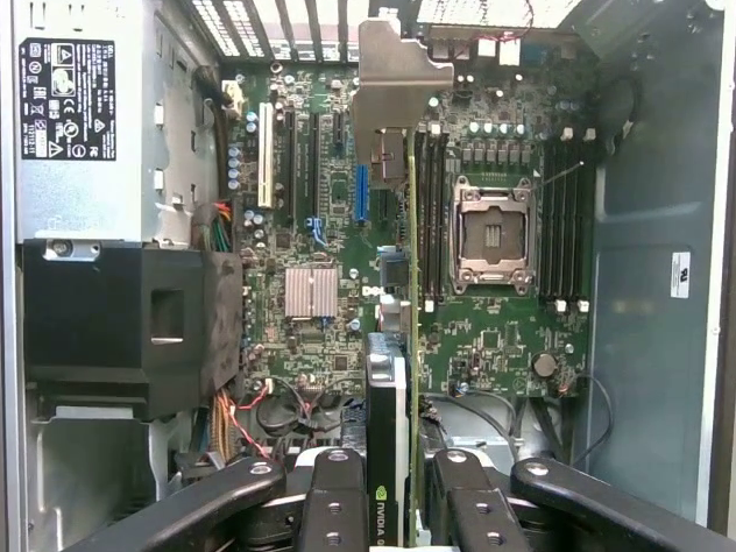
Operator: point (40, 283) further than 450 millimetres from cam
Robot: No
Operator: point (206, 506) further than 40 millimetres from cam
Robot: Yes
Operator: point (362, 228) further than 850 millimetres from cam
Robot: No
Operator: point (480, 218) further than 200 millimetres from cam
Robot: Yes
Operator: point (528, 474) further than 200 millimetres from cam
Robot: No
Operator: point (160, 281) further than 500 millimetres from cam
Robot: No
